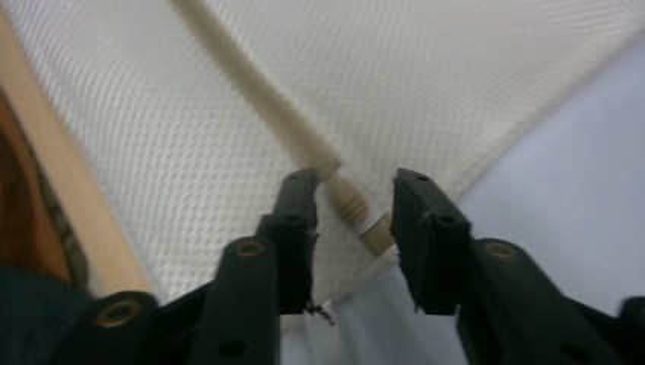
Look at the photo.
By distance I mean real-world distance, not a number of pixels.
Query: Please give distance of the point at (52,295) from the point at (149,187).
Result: About 11.0 cm.
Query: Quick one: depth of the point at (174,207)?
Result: About 12.8 cm.
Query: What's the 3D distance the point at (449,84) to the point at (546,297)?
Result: About 12.9 cm.
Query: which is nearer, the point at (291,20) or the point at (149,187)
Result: The point at (149,187).
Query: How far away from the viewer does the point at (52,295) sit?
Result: About 18.6 cm.
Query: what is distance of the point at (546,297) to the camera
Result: About 5.5 cm.
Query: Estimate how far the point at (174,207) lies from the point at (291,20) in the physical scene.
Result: About 11.3 cm.
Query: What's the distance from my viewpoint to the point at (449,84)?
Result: About 16.2 cm.
